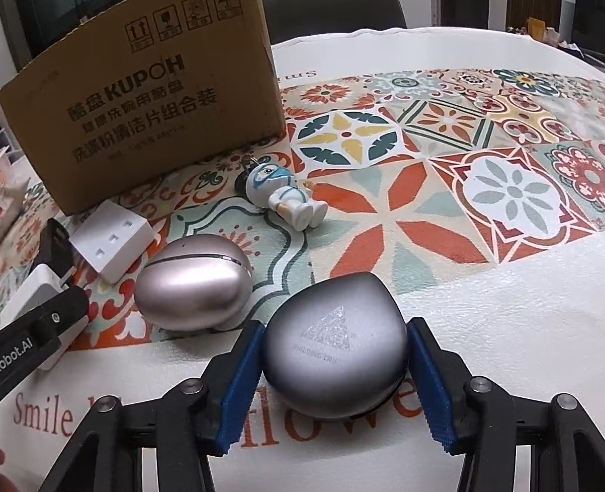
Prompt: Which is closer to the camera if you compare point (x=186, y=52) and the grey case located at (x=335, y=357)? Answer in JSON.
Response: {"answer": "grey case located at (x=335, y=357)"}

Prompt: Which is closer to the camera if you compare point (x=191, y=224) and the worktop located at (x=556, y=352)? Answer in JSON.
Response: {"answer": "worktop located at (x=556, y=352)"}

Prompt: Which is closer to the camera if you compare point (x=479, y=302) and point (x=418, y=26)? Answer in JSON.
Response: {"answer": "point (x=479, y=302)"}

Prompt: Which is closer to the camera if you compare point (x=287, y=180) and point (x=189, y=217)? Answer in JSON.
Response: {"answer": "point (x=287, y=180)"}

